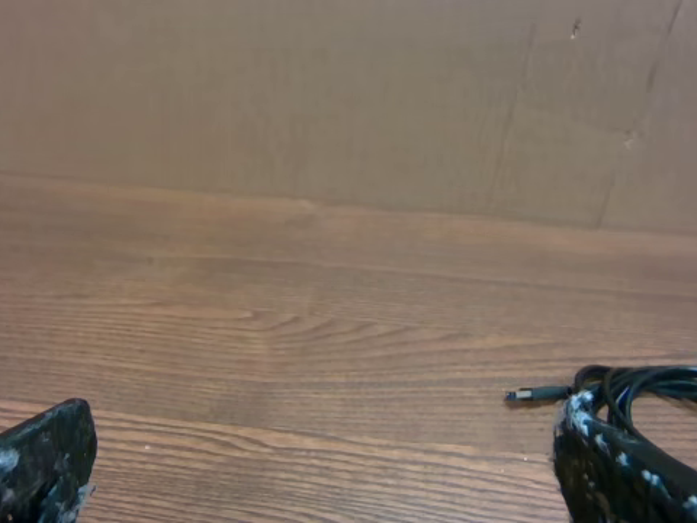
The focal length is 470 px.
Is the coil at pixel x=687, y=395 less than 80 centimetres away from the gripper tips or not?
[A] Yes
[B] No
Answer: [A] Yes
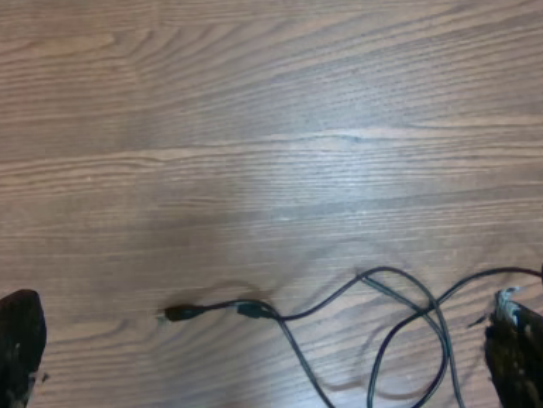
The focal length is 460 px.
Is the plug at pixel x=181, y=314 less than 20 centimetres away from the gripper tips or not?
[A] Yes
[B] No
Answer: [B] No
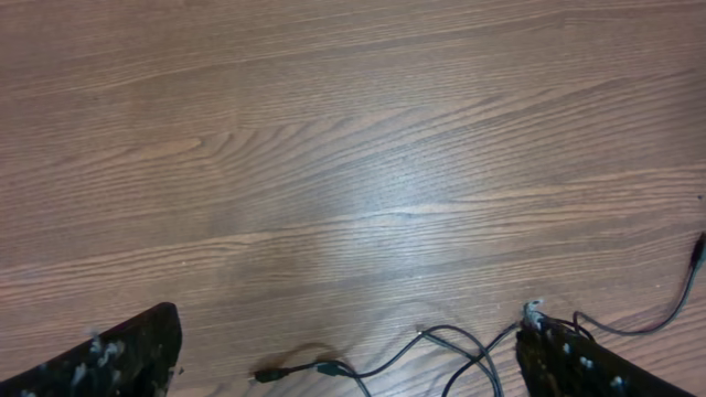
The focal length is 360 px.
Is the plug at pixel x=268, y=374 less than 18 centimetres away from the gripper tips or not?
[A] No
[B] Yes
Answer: [A] No
